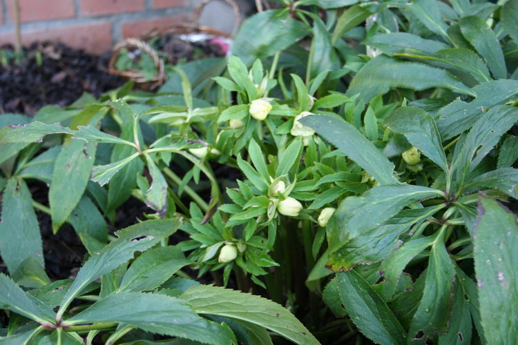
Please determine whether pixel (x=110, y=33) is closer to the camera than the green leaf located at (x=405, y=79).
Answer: No
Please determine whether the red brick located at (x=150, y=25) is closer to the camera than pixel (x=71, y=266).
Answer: No
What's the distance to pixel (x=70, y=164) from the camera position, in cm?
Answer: Approx. 114 cm
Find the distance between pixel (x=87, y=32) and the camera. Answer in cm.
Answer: Approx. 194 cm
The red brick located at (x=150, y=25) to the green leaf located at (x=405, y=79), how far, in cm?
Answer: Approx. 113 cm
